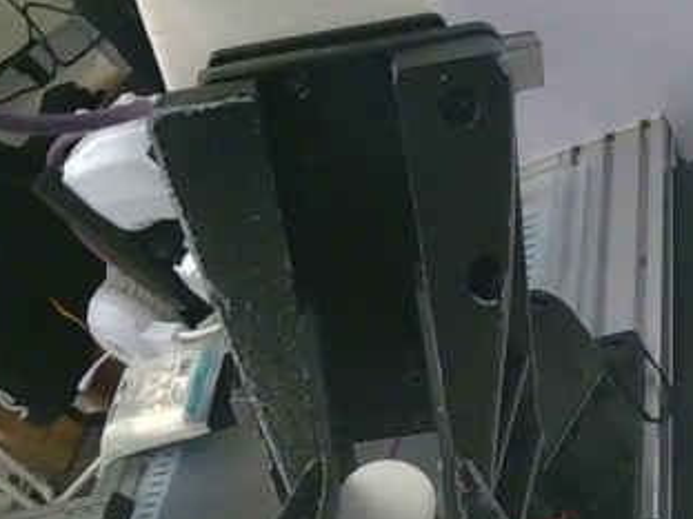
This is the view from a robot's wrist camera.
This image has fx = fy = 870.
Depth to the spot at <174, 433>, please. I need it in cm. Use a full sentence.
The z-distance from the camera to the spot at <174, 433> is 74.4 centimetres.
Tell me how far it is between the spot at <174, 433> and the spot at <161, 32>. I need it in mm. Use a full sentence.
The direct distance between the spot at <174, 433> and the spot at <161, 32> works out to 602 millimetres.
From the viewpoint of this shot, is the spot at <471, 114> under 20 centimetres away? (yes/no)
Yes
